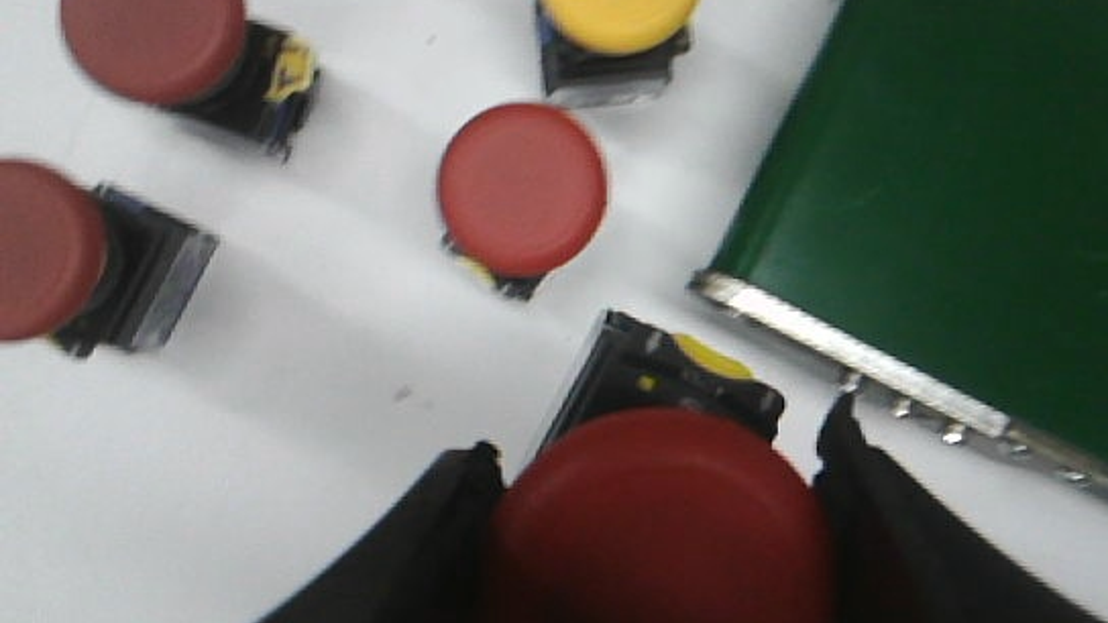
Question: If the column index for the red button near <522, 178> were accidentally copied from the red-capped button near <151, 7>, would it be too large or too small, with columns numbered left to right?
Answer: too small

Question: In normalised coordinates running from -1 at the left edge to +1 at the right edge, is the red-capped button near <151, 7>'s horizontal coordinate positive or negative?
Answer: negative

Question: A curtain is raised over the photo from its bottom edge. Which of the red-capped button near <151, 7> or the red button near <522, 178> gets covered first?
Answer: the red button

